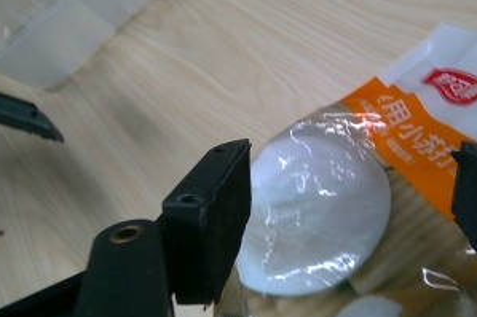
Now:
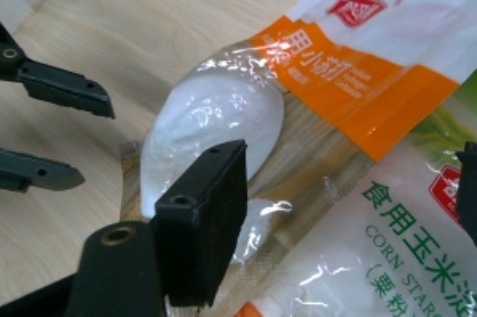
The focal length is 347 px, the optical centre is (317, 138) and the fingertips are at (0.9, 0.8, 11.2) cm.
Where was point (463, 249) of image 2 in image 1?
out of view
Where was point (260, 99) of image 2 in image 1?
[360, 170]
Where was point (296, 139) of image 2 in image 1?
[412, 231]
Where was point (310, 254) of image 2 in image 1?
out of view
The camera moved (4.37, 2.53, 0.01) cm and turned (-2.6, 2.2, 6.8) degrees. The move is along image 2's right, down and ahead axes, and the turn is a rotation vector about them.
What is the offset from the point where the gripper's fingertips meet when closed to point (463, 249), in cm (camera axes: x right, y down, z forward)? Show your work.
In image 1: out of view, so can't triangulate
Depth ~ 12.6 cm
Right of the camera = (x - centre x) * depth / focal length = (463 - 317) * 12.6 / 347 = 5.3 cm
Down from the camera = (y - centre y) * depth / focal length = (249 - 138) * 12.6 / 347 = 4.0 cm
From the fingertips = (right, down, depth) - fingertips = (5.3, 4.0, 12.6) - (0.9, 0.8, 11.2) = (4.4, 3.2, 1.4) cm
If I closed now, would that point be between the fingertips? no
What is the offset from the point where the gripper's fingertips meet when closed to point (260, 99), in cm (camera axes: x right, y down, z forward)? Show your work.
In image 1: (360, 170)
Lens distortion: small
Corrected for the turn = (360, 170) rotated by (2.6, -2.2, -6.8) degrees = (349, 150)
Parallax in x = 349 - 260 = 89 px
Pixels from centre = 349 - 317 = 32 px
Depth = (focal length * move right - pixels from centre * move ahead) / parallax = (347 * 4.37 - 32 * 0.01) / 89 = (1516.39 - 0.32) / 89 = 1516.07 / 89 = 17.0 cm
Right of the camera = (x - centre x) * depth / focal length = (260 - 317) * 17.0 / 347 = -2.8 cm
Down from the camera = (y - centre y) * depth / focal length = (99 - 138) * 17.0 / 347 = -1.9 cm
From the fingertips = (right, down, depth) - fingertips = (-2.8, -1.9, 17.0) - (0.9, 0.8, 11.2) = (-3.7, -2.7, 5.8) cm
If I closed now, would that point be between the fingertips? no
